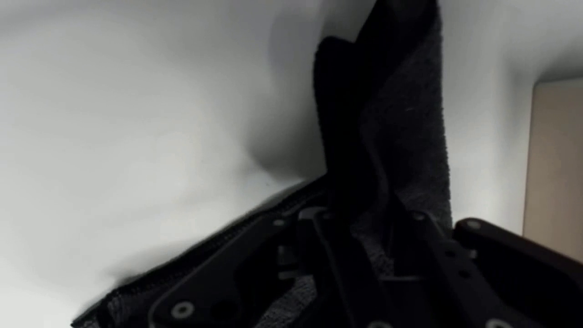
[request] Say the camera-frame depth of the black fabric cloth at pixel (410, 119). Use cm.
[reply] ~14.9cm.
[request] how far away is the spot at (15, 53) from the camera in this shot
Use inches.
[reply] ~5.6in.
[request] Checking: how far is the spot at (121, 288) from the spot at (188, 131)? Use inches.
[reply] ~3.6in.
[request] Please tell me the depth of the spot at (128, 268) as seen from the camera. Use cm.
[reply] ~17.6cm.
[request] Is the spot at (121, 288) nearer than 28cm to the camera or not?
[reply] Yes.
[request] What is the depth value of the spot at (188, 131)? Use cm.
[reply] ~15.9cm.
